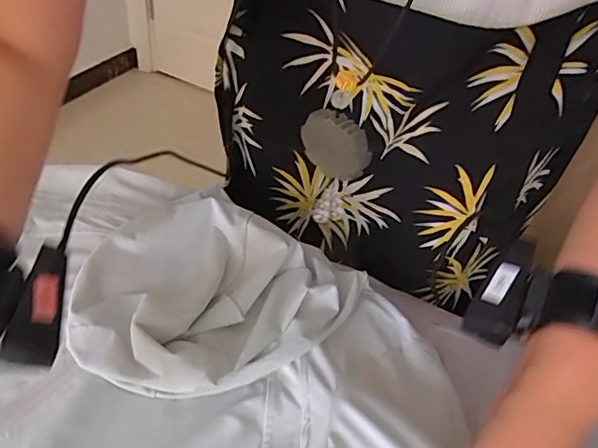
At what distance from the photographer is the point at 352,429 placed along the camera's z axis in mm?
365

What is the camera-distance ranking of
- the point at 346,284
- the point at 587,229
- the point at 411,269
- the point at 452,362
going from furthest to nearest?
the point at 411,269, the point at 346,284, the point at 452,362, the point at 587,229

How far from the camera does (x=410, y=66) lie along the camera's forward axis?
511 millimetres

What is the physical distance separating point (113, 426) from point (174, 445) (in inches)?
1.88

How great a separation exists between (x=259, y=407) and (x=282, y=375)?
38 mm

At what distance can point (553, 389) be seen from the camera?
0.28 m

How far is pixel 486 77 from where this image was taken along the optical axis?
1.633 ft

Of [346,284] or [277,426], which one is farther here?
[346,284]

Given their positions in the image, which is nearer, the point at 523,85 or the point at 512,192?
the point at 523,85

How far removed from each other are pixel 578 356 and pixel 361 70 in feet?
1.14

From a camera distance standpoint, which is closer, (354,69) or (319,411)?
(319,411)

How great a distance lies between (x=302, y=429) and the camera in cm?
37.5

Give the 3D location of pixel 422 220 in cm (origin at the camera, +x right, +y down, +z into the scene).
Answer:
(13.4, -0.2, 57.4)

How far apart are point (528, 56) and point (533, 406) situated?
0.32 m

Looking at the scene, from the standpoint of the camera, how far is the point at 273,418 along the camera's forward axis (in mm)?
387

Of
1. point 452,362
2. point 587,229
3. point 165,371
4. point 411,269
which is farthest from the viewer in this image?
point 411,269

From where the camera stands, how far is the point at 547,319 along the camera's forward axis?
1.041ft

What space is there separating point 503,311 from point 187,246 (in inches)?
12.20

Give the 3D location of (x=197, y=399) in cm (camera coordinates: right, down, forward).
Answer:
(-8.1, 14.1, 39.3)

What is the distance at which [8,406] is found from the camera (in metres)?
0.36

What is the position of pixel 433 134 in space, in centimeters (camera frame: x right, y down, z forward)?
(13.4, -8.8, 53.6)

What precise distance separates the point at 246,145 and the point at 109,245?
229 millimetres

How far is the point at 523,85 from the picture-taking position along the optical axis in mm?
480
